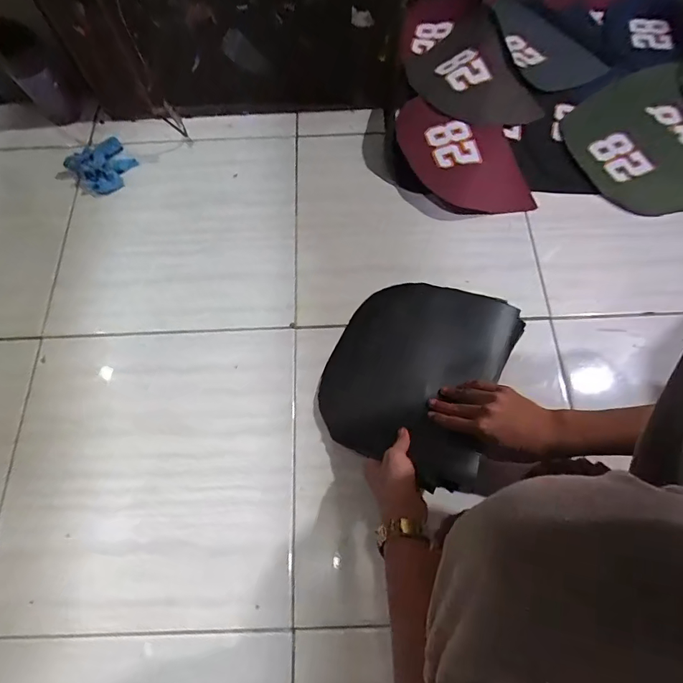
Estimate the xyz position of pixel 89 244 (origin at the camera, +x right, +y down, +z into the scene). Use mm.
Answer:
(-437, -169, 744)

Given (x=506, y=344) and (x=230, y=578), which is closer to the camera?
(x=230, y=578)

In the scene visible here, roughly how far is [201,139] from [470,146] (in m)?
0.509

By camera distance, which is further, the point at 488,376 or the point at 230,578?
the point at 488,376

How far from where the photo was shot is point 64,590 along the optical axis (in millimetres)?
542

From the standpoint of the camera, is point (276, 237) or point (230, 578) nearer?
point (230, 578)

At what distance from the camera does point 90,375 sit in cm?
64.3

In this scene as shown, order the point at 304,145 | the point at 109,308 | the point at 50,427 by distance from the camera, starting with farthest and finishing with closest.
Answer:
the point at 304,145, the point at 109,308, the point at 50,427

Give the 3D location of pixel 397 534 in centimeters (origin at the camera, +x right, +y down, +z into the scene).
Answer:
(5.8, 20.0, 44.3)

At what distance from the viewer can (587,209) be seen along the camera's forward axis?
73.3 cm

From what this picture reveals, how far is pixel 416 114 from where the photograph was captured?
77.1 cm

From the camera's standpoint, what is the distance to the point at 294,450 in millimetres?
603

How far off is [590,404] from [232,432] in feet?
1.720

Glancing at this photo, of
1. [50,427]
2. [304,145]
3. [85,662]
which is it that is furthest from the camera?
[304,145]

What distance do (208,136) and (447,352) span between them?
62.0cm

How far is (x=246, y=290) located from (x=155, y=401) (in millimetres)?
217

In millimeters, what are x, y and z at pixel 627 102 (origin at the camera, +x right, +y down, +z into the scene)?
(554, -464, 832)

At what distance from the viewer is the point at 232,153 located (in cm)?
81.3

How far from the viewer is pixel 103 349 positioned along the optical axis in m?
0.658

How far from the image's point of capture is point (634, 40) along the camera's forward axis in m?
0.874

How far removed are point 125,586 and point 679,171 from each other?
1.091 meters

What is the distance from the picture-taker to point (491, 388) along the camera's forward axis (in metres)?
0.544

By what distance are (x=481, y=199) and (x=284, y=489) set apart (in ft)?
1.914
